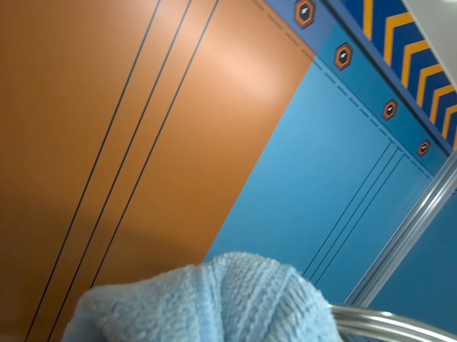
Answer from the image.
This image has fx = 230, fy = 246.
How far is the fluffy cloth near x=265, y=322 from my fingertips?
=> about 0.031 m
